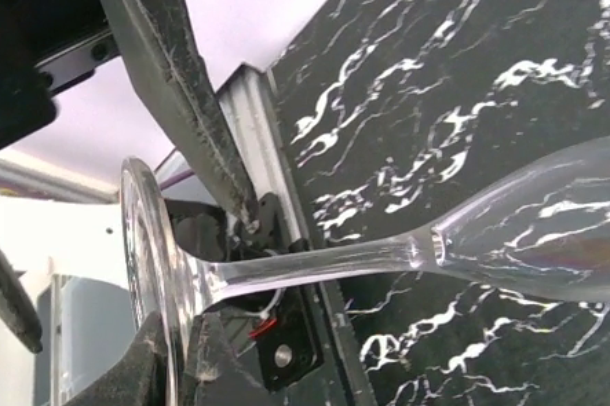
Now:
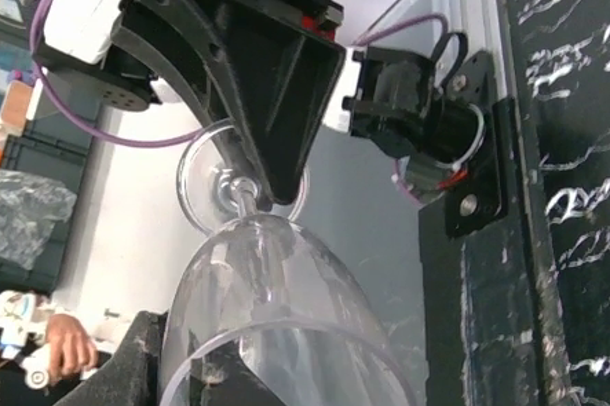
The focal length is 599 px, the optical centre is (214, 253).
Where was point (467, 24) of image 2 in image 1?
[250, 167]
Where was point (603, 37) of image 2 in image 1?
[378, 182]
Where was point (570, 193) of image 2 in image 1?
[380, 338]
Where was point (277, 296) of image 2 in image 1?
moved
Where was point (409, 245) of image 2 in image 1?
hidden
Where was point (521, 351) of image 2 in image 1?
out of view
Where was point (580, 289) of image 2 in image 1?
out of view
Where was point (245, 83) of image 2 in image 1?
moved
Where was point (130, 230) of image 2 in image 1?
out of view
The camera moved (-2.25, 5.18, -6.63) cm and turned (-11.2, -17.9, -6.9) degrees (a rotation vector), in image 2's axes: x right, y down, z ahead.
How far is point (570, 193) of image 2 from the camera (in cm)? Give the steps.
Match in image 1: (380, 338)
Lens distortion: small
Corrected for the turn = (380, 338) rotated by (11.2, 17.9, 6.9) degrees = (598, 258)
Parallax in y = 258 - 193 = 65 px
Pixels from centre = 258 - 253 = 5 px
Depth = (focal length * move down - pixels from centre * move ahead) / parallax = (599 * 5.18 - 5 * (-6.63)) / 65 = (3102.82 - (-33.15)) / 65 = 3135.97 / 65 = 48.2 cm
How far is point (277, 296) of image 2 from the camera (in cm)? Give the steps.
Match in image 1: it moved, so can't triangulate
Estimated depth ~ 11.9 cm
